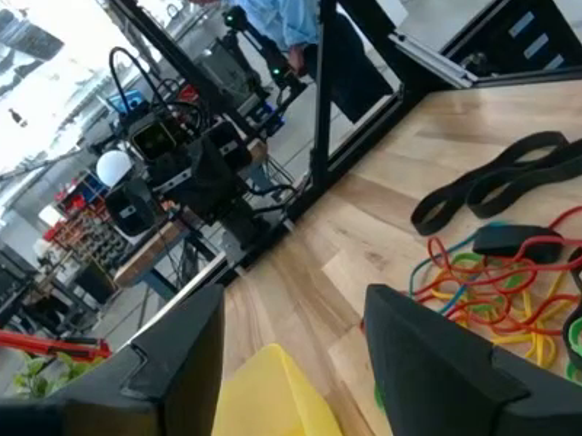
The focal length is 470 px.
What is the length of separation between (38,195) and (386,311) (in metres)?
4.438

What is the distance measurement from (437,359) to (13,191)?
4.489m

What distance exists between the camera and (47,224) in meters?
3.954

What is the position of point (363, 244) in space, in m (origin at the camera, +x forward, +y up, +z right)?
(0.537, -0.030, 0.080)

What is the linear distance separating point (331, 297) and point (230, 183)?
0.783ft

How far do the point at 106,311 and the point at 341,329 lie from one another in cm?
406.1

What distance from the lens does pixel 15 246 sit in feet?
12.619

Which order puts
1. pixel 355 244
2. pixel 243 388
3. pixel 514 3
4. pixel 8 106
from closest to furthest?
pixel 243 388 → pixel 355 244 → pixel 514 3 → pixel 8 106

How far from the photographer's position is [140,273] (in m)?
1.579

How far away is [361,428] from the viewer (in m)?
0.332

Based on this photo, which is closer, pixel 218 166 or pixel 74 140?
pixel 218 166

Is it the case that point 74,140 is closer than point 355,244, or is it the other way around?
point 355,244

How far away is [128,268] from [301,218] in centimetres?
100.9

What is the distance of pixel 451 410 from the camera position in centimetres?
7.0

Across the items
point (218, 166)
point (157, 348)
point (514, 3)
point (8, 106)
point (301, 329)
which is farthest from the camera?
point (8, 106)

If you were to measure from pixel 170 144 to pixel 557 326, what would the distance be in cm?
45.2

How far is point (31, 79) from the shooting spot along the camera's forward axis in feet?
12.758

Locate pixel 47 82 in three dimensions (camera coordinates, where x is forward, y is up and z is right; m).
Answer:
(3.933, 1.174, -2.104)

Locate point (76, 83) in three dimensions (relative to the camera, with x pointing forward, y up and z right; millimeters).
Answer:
(4023, 1181, -1886)

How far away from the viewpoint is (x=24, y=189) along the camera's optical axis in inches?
153.41

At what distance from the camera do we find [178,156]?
1.908ft

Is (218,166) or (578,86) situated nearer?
(578,86)

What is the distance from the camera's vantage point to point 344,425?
1.134 ft
